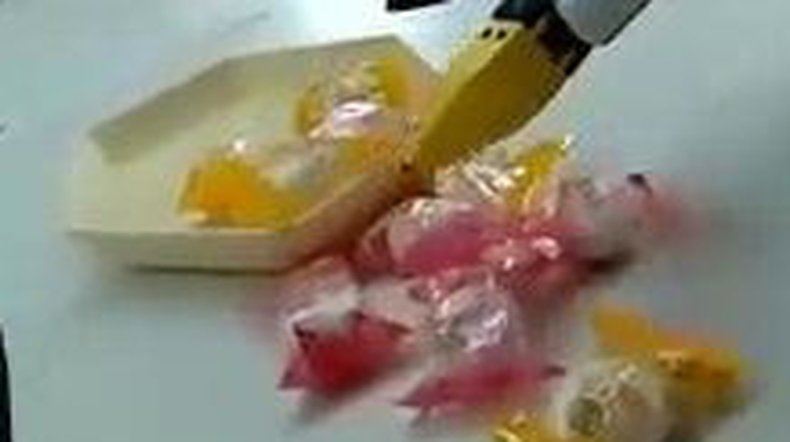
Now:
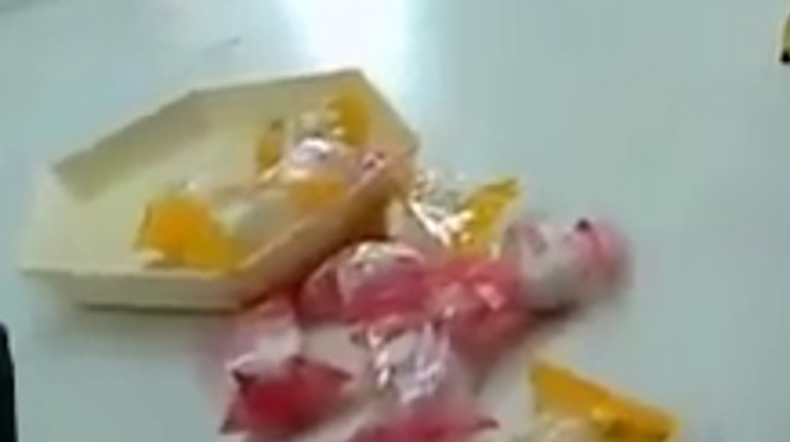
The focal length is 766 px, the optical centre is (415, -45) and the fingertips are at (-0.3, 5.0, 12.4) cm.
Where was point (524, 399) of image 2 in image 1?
[588, 345]
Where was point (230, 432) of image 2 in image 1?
[289, 387]
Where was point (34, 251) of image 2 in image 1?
[77, 214]
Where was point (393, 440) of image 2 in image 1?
[455, 391]
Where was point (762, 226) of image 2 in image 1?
out of view
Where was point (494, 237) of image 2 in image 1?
[547, 192]
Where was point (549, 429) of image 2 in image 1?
[618, 371]
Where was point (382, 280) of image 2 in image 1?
[439, 234]
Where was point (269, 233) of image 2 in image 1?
[323, 189]
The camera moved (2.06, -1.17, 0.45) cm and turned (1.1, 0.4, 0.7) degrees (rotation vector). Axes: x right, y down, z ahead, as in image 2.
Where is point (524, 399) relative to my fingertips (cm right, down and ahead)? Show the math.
Same point in image 1: (588, 345)
Lens distortion: too large to triangulate
Depth by eye ≈ 21.2 cm
Right of the camera ≈ 3.4 cm
Down from the camera ≈ 14.1 cm
Offset = (right, down, depth) - fingertips = (3.4, 14.1, 21.2) - (-0.3, 5.0, 12.4) = (3.7, 9.1, 8.8) cm
Between the fingers? no
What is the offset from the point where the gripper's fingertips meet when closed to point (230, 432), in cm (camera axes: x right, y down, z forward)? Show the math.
Same point in image 1: (289, 387)
Lens distortion: too large to triangulate
Depth by eye ≈ 20.7 cm
Right of the camera ≈ -6.0 cm
Down from the camera ≈ 15.4 cm
Offset = (right, down, depth) - fingertips = (-6.0, 15.4, 20.7) - (-0.3, 5.0, 12.4) = (-5.7, 10.4, 8.3) cm
Between the fingers? no
